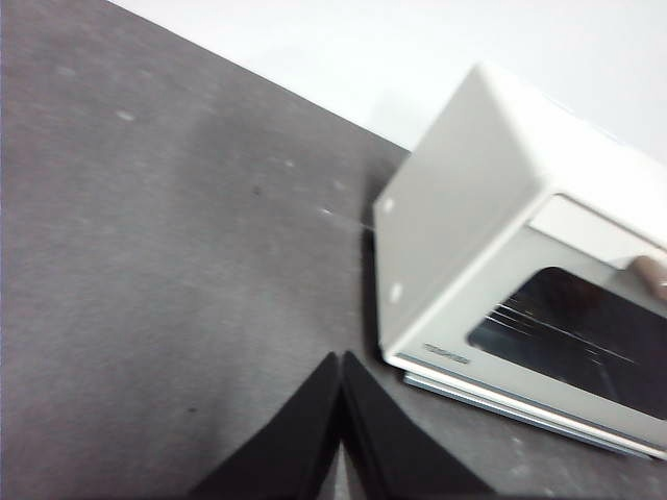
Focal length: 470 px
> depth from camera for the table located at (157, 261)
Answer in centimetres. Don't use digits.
thirty-six centimetres
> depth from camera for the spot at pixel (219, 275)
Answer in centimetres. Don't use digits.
thirty-eight centimetres
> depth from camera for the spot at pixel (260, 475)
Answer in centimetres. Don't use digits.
eight centimetres
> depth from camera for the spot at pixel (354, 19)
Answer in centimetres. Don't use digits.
sixty-four centimetres
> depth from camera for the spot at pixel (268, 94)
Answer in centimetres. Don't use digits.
sixty-seven centimetres
